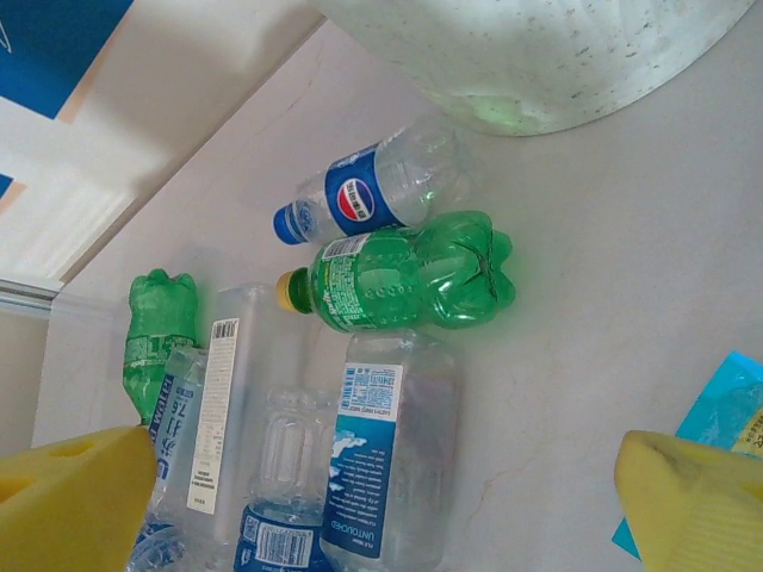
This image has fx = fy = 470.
Question: If we want the blue snack packet near (727,411) and the yellow cap near (285,292) less likely to touch, which way should the yellow cap near (285,292) be nudged sideways in the picture, right or left?
Answer: left

Question: If someone looked at this image through the back of the sheet, on which side of the yellow cap near (285,292) would they see the blue snack packet near (727,411), left or right?
Answer: left

Question: If the photo were a map with north at the top, would the yellow cap near (285,292) be north of the blue snack packet near (727,411)?
Answer: yes

Question: If this were one lens of a stereo pair, which would show the larger disparity between left and right images: the blue snack packet near (727,411) or the yellow cap near (285,292)?
Answer: the blue snack packet

Question: If a sensor reports each object's distance from the lens in meters, which reading would be higher, the yellow cap near (285,292) or the blue snack packet near (727,411)?
Answer: the yellow cap

Question: If this photo were flipped upside down, would the blue snack packet near (727,411) appear below the yellow cap near (285,292)?
Answer: no

